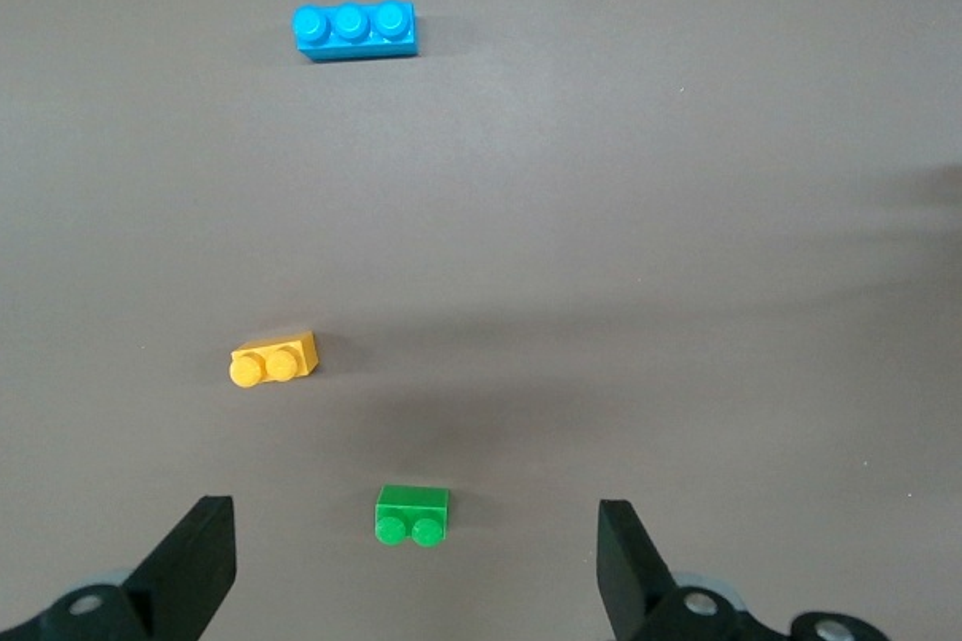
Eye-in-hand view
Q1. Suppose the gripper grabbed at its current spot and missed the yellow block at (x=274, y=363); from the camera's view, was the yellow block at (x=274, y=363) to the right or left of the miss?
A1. left

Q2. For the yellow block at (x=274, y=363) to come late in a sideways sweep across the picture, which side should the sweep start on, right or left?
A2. right

